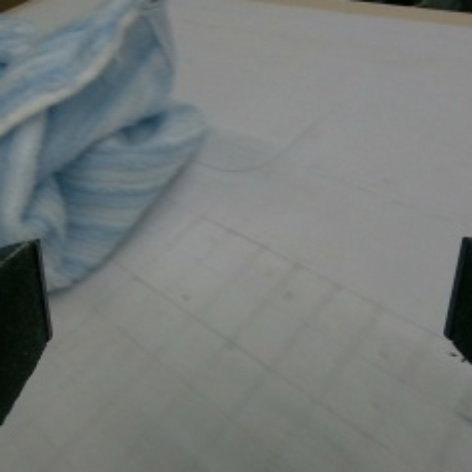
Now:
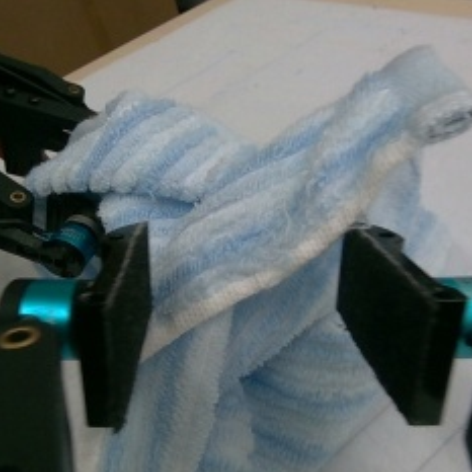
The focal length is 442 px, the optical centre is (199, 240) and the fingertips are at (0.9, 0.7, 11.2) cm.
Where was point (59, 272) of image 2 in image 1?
out of view
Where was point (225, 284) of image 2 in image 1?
[40, 96]
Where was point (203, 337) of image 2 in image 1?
[28, 130]
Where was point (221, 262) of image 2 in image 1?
[37, 85]
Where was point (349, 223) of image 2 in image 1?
[109, 58]
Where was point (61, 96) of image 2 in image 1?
out of view
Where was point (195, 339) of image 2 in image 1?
[22, 131]
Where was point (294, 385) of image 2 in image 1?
[91, 185]
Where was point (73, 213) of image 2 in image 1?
out of view
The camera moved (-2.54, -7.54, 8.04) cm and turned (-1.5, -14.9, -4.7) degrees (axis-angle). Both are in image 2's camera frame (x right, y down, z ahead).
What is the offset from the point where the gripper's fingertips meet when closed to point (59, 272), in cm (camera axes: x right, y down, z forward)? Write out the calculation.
In image 1: out of view, so can't triangulate
Depth ≈ 15.2 cm
Right of the camera = (x − centre x) × depth / focal length = (59 − 199) × 15.2 / 442 = -4.8 cm
Down from the camera = (y − centre y) × depth / focal length = (272 − 240) × 15.2 / 442 = 1.1 cm
From the fingertips = (right, down, depth) − fingertips = (-4.8, 1.1, 15.2) − (0.9, 0.7, 11.2) = (-5.7, 0.4, 4.0) cm
Is that point where the fingertips would close? no
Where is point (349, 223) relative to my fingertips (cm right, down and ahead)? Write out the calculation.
In image 1: (109, 58)
Lens distortion: small
Corrected for the turn = (109, 58) rotated by (1.5, 14.9, 4.7) degrees = (240, 45)
Disparity in y = 45 − 223 = -178 px
Pixels from centre = 45 − 240 = -195 px
Depth = (focal length × move down − pixels from centre × move ahead) / disparity = (442 × (-7.54) − (-195) × 8.04) / (-178) = (-3332.68 − (-1567.8)) / (-178) = -1764.88 / (-178) = 9.9 cm
Right of the camera = (x − centre x) × depth / focal length = (349 − 199) × 9.9 / 442 = 3.4 cm
Down from the camera = (y − centre y) × depth / focal length = (223 − 240) × 9.9 / 442 = -0.4 cm
From the fingertips = (right, down, depth) − fingertips = (3.4, -0.4, 9.9) − (0.9, 0.7, 11.2) = (2.5, -1.1, -1.3) cm
Is that point where the fingertips would close? maybe
